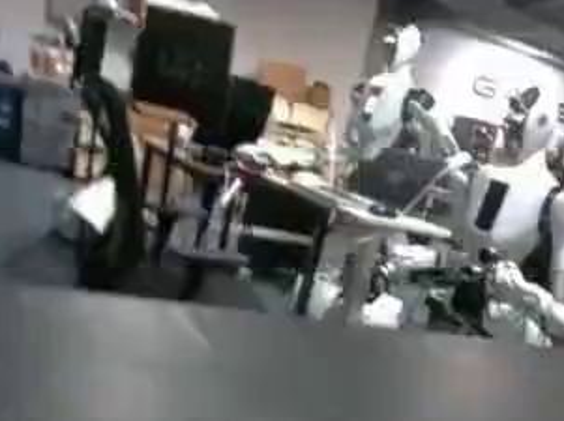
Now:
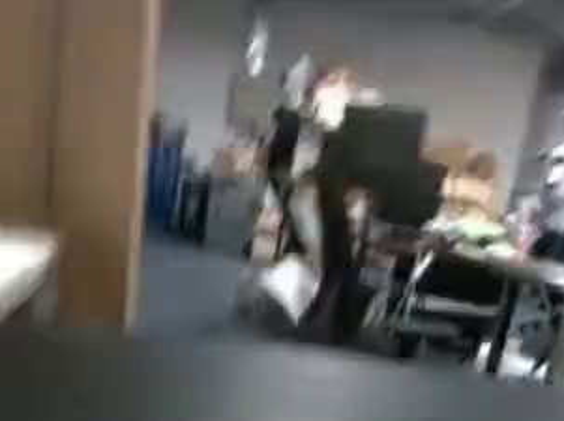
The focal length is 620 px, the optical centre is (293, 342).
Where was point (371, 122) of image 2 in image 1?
[171, 28]
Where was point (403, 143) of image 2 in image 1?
[211, 57]
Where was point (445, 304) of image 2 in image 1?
[268, 232]
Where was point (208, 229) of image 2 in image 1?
[25, 140]
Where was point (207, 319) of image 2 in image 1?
[13, 241]
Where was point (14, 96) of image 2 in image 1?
out of view
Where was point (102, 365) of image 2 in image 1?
out of view
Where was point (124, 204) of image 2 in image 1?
out of view
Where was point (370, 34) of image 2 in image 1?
out of view
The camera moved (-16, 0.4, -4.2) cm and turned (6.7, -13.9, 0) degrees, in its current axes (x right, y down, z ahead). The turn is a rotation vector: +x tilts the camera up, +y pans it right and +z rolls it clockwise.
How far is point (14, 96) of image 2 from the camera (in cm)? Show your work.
Match in image 1: out of view, so can't triangulate
Estimated depth ~ 126.2 cm
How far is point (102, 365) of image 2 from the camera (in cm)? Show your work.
Match in image 1: out of view, so can't triangulate
Estimated depth ~ 51.6 cm
